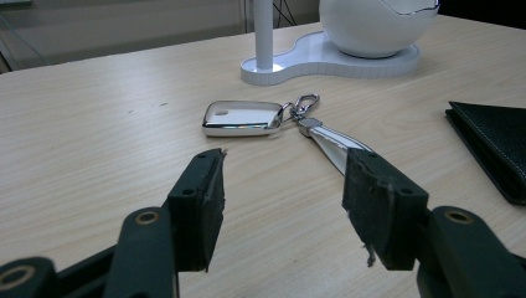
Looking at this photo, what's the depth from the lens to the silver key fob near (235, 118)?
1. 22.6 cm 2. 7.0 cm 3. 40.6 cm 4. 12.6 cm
1
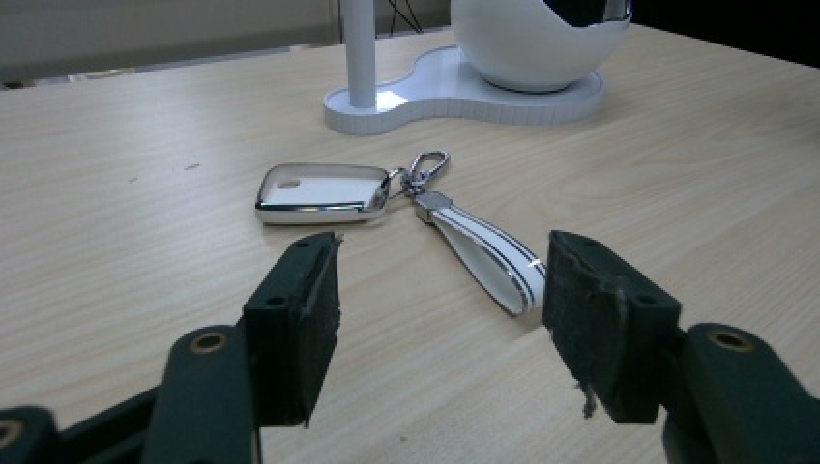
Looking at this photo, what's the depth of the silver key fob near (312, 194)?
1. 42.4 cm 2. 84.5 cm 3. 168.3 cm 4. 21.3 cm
4
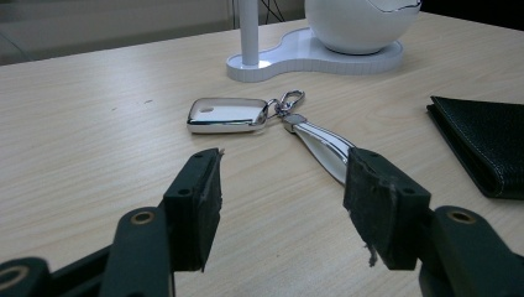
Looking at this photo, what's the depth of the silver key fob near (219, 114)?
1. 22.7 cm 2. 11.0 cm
1
